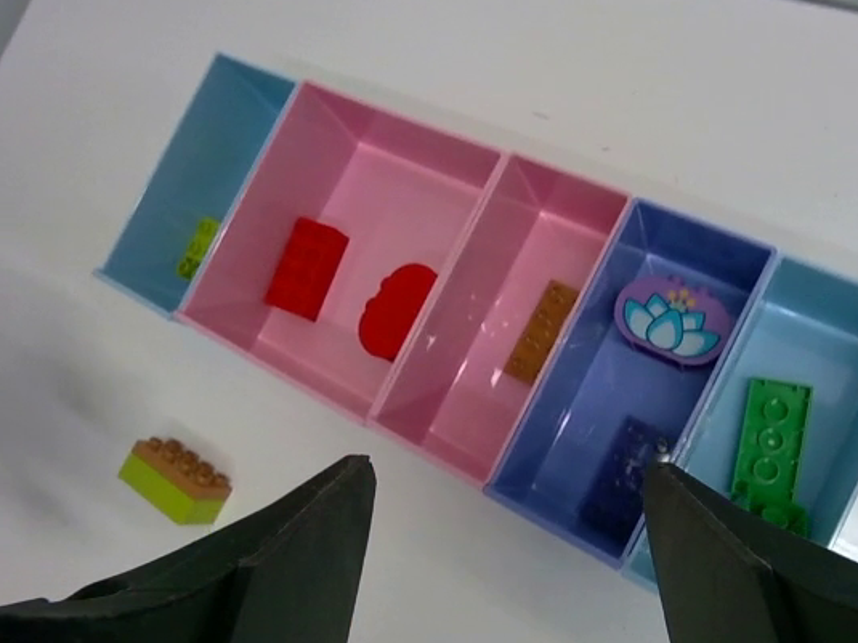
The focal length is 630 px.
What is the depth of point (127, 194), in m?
0.503
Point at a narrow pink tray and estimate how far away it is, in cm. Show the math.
Position in the image: (395, 183)
Endpoints: (271, 367), (404, 118)
Span in pixels = √((404 − 271)² + (367 − 118)²) = 282 px
Actual span ≈ 18.7 cm
Depth = focal length × actual span / span in pixels = 630 × 18.7 / 282 = 41.8 cm
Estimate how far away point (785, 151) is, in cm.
37.1
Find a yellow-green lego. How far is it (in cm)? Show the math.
Position in the image: (138, 473)
Endpoints: (120, 470), (214, 519)
Span in pixels = √((214 − 120)² + (519 − 470)²) = 106 px
Actual span ≈ 7.0 cm
Depth = focal length × actual span / span in pixels = 630 × 7.0 / 106 = 41.6 cm
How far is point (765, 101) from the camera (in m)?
0.379
